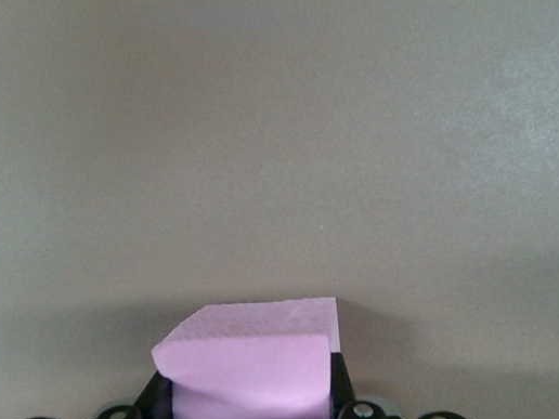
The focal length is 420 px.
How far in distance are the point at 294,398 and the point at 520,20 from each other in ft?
0.554

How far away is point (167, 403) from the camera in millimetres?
130

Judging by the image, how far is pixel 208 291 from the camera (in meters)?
0.196

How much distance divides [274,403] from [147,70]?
163mm

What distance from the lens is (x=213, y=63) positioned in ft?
0.653

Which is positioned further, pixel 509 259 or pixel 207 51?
pixel 207 51

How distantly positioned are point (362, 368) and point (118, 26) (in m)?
0.201

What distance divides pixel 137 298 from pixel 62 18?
0.150m

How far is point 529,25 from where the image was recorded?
0.551 ft

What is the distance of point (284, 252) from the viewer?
0.618 feet

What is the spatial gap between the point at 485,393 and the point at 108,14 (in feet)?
0.812

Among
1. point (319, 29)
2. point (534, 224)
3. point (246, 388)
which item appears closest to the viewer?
point (246, 388)

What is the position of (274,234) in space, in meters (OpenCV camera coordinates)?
(-0.002, 0.011, 0.190)

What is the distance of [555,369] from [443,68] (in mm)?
129

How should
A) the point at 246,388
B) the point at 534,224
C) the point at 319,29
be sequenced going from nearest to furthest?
the point at 246,388 < the point at 534,224 < the point at 319,29

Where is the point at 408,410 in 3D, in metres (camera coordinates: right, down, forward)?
(0.055, 0.085, 0.174)

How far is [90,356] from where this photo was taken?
0.210 metres

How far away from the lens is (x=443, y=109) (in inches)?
6.88

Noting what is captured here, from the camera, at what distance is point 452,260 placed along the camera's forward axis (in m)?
0.172

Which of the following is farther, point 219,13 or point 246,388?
point 219,13

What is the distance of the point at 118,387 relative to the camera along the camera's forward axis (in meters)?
0.206

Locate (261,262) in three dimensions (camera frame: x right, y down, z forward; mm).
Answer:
(-8, 24, 191)

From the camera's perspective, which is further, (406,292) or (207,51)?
(207,51)
